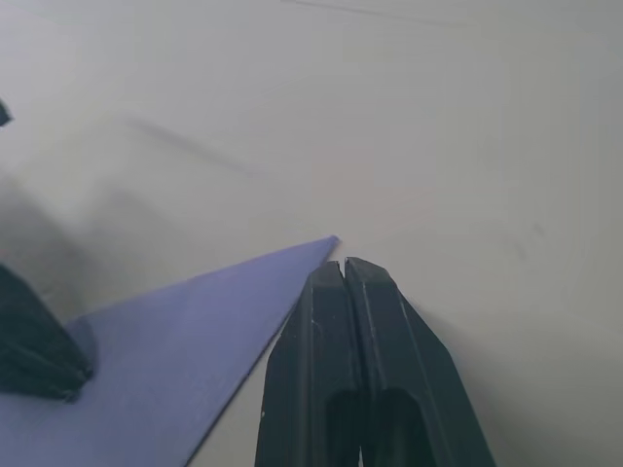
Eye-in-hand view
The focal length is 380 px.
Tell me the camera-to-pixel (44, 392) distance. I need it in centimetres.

Approx. 10.4 cm.

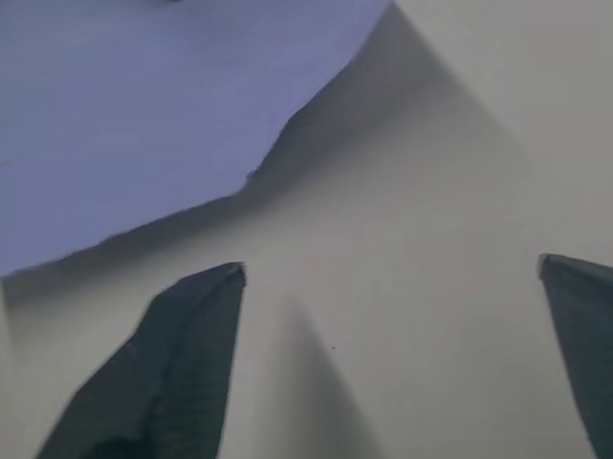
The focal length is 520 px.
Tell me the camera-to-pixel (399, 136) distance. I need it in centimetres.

Approx. 14.0 cm.

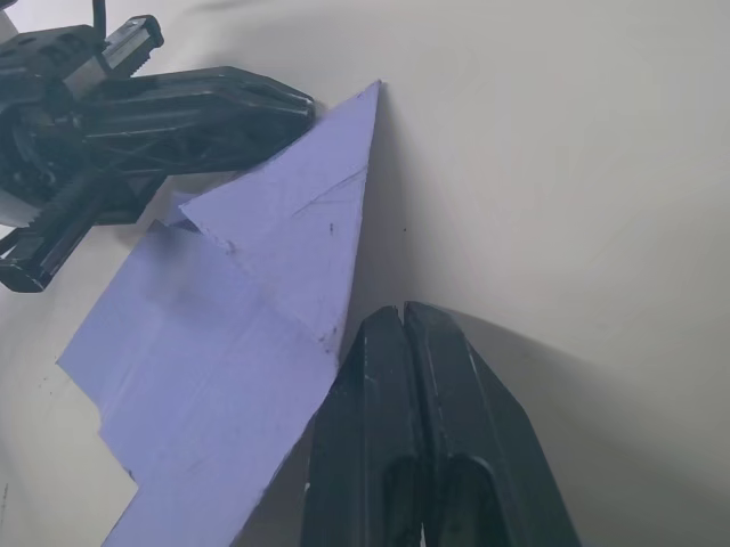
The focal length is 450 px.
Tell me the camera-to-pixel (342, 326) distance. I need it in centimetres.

Approx. 8.8 cm.

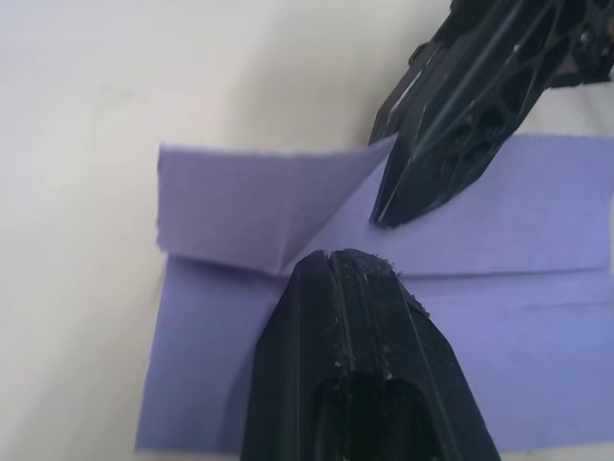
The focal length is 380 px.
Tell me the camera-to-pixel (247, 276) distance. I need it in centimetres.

Approx. 8.7 cm.

